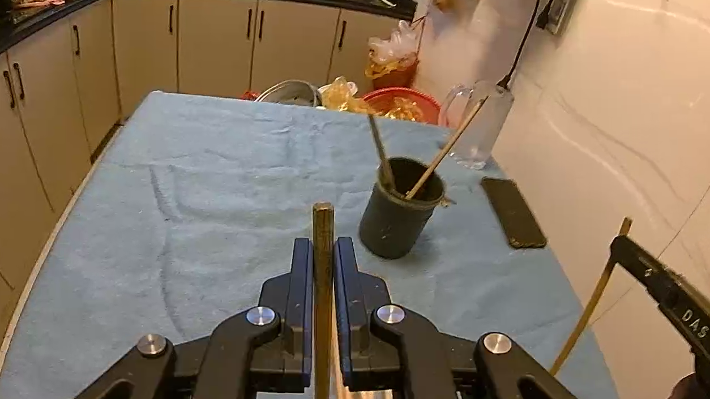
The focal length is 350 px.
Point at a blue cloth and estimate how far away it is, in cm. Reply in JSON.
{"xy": [199, 198], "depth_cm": 43.2}
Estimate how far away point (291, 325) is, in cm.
7.1
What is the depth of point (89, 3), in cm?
111.3
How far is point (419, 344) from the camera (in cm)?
6.2
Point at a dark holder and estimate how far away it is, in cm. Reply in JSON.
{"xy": [391, 226], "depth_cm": 37.7}
